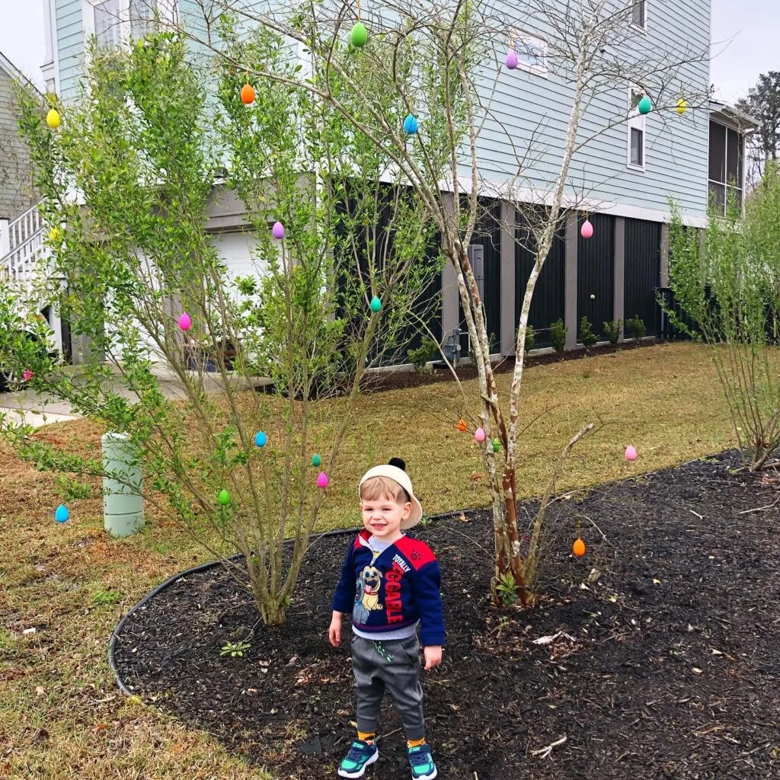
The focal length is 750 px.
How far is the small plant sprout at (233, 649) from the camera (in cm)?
329.9
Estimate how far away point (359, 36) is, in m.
2.391
